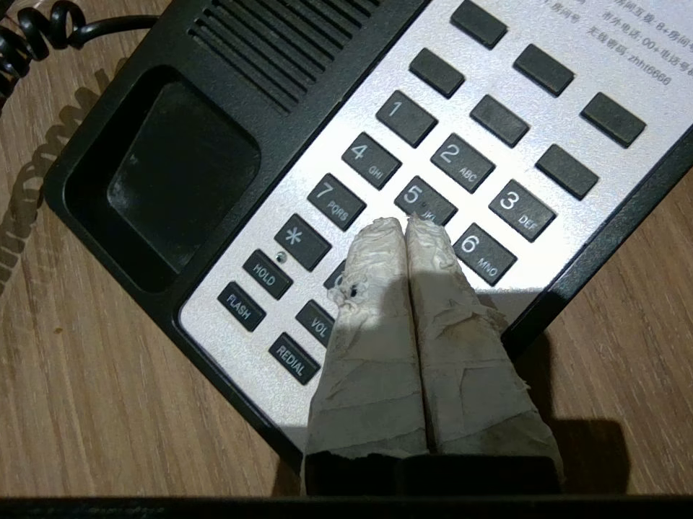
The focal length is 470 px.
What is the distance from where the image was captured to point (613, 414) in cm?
14.9

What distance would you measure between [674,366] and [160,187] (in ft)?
0.592

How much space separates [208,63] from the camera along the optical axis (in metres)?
0.146

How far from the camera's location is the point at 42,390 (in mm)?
183

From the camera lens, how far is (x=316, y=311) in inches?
5.17

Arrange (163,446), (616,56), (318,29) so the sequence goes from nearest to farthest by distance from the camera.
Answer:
(616,56)
(318,29)
(163,446)

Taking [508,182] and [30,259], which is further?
[30,259]

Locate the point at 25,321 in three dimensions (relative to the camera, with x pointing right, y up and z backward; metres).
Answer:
(-0.128, -0.025, -0.190)

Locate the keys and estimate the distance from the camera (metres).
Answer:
[429, 198], 0.124 metres

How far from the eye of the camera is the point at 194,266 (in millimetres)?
144

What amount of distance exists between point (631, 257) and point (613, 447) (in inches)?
2.48

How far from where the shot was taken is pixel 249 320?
137mm

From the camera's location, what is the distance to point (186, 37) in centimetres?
14.9

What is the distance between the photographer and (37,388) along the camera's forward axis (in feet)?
0.603

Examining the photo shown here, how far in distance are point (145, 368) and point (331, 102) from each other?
121 millimetres

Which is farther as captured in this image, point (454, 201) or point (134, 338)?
point (134, 338)

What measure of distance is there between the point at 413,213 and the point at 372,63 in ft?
0.157

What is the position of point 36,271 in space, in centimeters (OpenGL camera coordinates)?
(-12.5, -0.5, -19.3)
